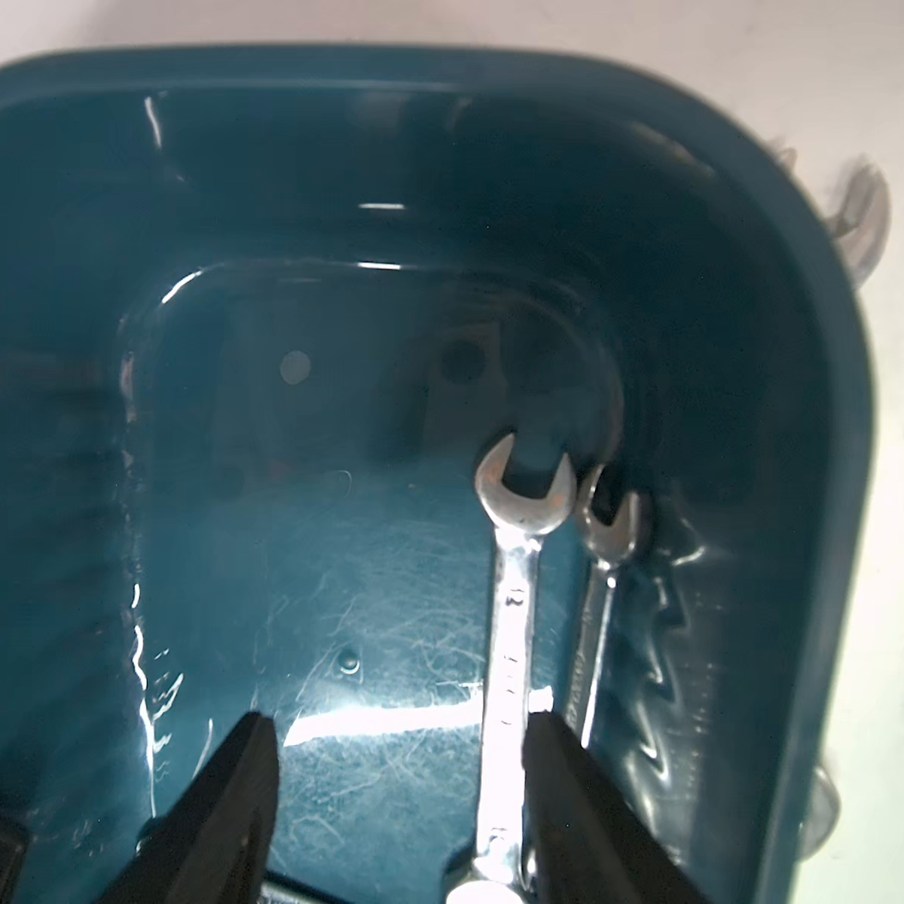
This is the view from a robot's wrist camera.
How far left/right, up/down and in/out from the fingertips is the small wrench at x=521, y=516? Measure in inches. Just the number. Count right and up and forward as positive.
(1.3, 0.4, 2.1)

